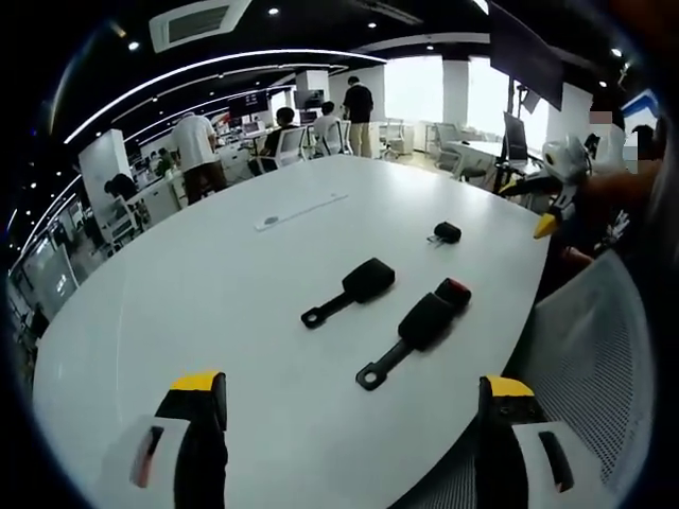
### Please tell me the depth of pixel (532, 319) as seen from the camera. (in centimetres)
28.0 cm

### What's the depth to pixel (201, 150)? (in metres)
1.824 m

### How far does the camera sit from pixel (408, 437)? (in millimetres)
184 mm

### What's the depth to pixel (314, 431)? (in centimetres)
19.5 cm

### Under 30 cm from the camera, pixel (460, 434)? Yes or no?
yes

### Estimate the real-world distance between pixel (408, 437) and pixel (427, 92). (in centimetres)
519.0 cm

